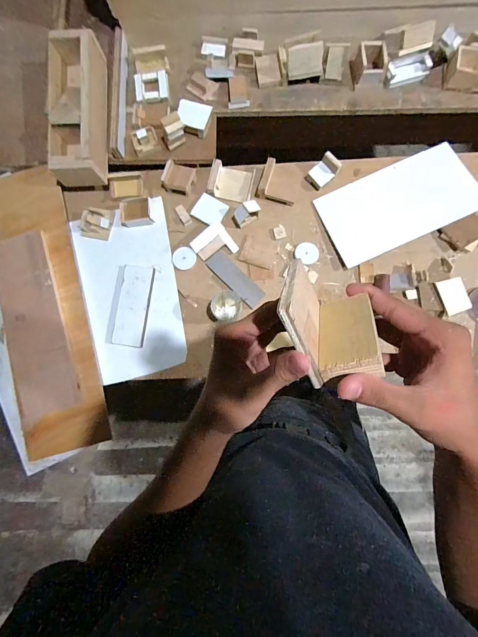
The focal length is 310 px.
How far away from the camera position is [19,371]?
67.9 centimetres

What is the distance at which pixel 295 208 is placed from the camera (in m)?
0.75

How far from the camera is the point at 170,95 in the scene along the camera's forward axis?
2.503ft

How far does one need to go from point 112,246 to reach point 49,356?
28.9 centimetres

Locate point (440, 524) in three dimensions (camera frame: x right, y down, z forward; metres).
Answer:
(0.196, 0.202, 0.301)

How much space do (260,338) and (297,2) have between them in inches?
33.85

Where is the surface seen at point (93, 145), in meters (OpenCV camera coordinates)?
(-0.322, -0.383, 0.682)

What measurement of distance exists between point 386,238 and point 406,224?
0.211ft

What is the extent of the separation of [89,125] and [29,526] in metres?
1.62

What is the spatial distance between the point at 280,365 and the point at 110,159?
0.74 meters

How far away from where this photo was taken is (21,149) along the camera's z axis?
736mm

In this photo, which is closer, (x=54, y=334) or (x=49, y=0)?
(x=54, y=334)

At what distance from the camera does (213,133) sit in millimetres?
766

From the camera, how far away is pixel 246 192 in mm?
759

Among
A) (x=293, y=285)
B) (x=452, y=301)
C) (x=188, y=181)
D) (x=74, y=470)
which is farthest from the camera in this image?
(x=74, y=470)

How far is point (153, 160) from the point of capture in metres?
0.77

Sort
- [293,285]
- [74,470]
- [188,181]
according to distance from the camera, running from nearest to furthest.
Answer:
[293,285]
[188,181]
[74,470]

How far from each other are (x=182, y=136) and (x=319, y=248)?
16.50 inches

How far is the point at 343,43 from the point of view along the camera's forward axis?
70.9 centimetres

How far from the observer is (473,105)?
735 millimetres

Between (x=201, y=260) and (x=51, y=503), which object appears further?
(x=51, y=503)

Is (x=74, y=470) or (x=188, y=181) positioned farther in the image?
(x=74, y=470)

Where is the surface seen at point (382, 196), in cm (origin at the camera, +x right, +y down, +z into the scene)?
(35.6, -30.5, 76.6)
